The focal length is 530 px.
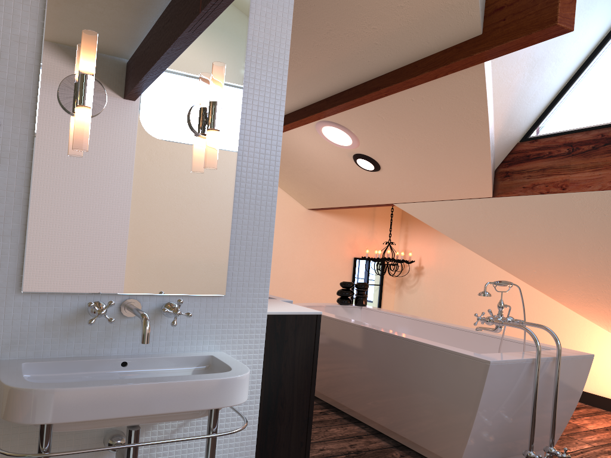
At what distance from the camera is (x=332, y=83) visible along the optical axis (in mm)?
3306

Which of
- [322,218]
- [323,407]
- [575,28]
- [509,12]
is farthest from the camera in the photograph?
[322,218]

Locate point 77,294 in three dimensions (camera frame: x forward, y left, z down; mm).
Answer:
(1556, 672, 130)

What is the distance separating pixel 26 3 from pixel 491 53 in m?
1.85

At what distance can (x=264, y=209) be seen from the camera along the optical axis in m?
1.84

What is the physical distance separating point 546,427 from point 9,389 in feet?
8.70

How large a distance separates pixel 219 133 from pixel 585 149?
2.38 meters

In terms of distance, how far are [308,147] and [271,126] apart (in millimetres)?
2583

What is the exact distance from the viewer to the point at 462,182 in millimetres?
3657

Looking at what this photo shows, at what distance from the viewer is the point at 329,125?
3.84 meters

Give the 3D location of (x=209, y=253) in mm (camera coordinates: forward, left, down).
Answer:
(1731, 314, 10)

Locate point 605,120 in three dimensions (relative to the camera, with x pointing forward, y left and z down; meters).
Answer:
(3.02, -1.72, -0.74)

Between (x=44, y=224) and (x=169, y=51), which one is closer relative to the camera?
(x=44, y=224)

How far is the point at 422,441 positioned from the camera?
287cm

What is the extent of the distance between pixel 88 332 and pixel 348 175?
3.24 m

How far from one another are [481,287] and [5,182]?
4744mm

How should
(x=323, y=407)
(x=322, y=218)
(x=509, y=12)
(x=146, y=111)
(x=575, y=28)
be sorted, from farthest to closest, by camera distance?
(x=322, y=218), (x=323, y=407), (x=575, y=28), (x=509, y=12), (x=146, y=111)

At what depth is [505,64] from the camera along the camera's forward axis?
2837mm

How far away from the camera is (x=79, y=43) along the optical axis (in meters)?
1.53

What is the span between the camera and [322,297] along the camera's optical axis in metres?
6.04

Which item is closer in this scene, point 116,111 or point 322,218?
point 116,111

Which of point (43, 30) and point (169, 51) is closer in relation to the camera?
point (43, 30)

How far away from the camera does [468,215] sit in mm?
3924
